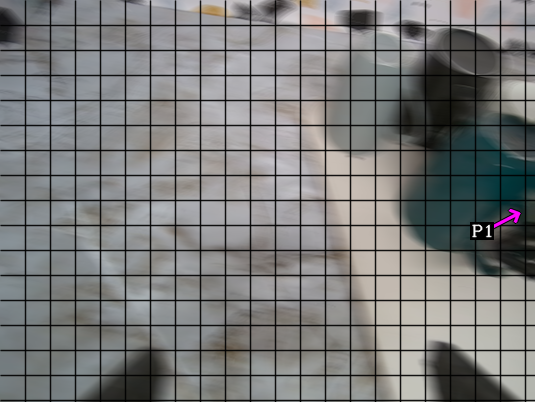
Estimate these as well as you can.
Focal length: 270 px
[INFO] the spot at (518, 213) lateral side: right
